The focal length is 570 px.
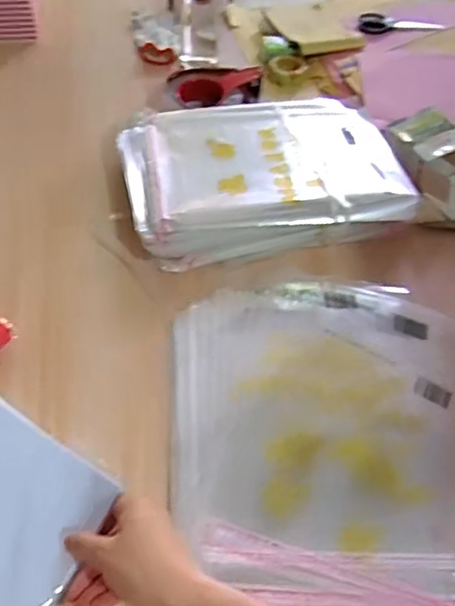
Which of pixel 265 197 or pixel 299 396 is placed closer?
pixel 299 396

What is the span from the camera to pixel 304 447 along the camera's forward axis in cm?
58.9

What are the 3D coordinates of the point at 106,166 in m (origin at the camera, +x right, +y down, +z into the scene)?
(-0.185, -0.209, 0.863)

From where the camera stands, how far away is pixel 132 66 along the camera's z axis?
1039mm

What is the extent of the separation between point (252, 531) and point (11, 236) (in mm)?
466

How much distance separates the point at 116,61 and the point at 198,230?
522mm

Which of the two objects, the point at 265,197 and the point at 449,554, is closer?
the point at 449,554

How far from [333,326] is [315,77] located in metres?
0.58

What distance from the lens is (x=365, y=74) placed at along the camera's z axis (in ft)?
3.40

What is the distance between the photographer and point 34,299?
678mm

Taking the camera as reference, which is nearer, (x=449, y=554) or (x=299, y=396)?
(x=449, y=554)

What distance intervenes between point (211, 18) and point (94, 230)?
0.44m

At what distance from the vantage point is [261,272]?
0.73 m

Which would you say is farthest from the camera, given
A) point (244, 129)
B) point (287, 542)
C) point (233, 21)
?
point (233, 21)

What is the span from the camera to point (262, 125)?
2.813ft

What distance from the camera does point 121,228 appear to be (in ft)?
2.48

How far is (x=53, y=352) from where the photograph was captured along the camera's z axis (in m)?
0.64

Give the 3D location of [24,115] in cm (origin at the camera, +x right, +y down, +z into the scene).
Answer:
(-33.5, -31.0, 92.1)

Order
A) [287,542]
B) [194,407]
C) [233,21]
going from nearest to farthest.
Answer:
[287,542], [194,407], [233,21]

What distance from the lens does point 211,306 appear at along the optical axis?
678 mm

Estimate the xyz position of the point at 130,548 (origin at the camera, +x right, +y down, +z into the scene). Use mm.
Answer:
(-72, 180, 431)

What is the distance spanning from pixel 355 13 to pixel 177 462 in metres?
0.98

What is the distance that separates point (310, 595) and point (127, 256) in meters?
0.43
